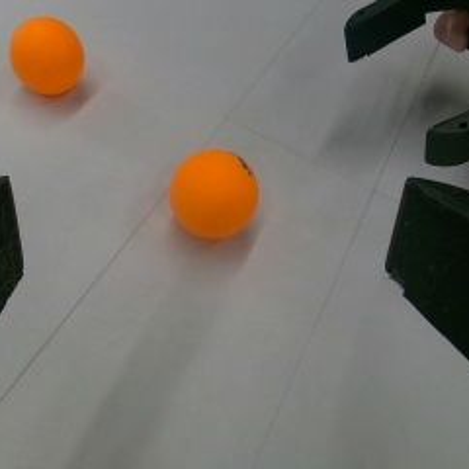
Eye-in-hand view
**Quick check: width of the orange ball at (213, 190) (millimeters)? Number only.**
38

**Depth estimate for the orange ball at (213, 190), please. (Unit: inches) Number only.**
6.9

